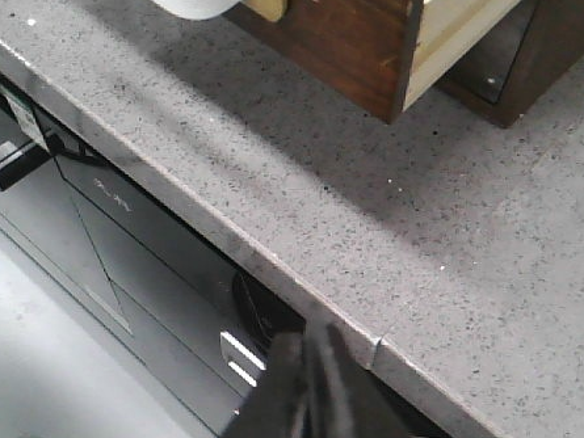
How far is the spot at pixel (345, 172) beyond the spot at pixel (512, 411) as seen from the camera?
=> ~8.0 centimetres
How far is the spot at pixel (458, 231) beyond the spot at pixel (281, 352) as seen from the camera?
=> ~27.4 centimetres
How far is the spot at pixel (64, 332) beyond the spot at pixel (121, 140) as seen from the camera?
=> ~83.7 centimetres
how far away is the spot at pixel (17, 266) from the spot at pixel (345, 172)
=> ~111.1 centimetres
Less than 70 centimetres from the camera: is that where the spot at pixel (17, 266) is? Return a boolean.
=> false
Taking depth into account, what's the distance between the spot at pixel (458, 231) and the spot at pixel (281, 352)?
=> ~29.2 centimetres
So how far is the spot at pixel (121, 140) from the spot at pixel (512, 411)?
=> ~27.9 centimetres
